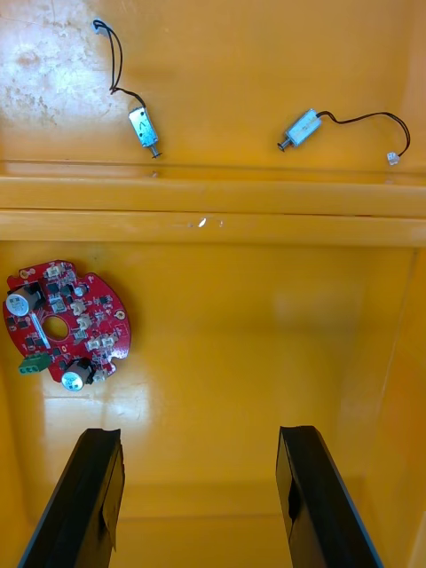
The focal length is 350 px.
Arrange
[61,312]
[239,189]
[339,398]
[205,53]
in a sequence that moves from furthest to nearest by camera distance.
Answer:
1. [339,398]
2. [61,312]
3. [205,53]
4. [239,189]

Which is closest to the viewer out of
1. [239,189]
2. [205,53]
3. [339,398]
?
[239,189]

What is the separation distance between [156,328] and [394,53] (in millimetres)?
231

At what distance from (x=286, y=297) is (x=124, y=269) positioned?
0.116 metres

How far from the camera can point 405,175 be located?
227 mm

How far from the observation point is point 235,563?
28.7 cm

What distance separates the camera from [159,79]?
0.670ft

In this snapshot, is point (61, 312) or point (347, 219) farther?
point (61, 312)

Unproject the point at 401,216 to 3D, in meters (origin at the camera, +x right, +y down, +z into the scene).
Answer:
(0.097, -0.029, 0.171)

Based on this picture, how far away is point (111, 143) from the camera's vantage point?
214mm

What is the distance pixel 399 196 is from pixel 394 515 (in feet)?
0.833

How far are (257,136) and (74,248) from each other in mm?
139

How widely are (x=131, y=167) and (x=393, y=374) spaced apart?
24.9cm

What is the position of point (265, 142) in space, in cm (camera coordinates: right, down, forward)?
(3.8, -8.3, 21.8)

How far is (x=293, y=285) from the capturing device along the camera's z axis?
9.77 inches

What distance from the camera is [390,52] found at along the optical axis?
0.205 m

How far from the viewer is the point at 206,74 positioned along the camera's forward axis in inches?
8.05

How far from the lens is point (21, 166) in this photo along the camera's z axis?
0.707ft

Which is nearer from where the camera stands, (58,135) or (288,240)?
(288,240)

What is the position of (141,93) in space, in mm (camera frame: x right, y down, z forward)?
(-37, -108, 206)

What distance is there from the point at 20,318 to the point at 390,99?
0.921ft

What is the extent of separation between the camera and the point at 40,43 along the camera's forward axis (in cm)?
19.6

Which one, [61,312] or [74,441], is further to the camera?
[74,441]
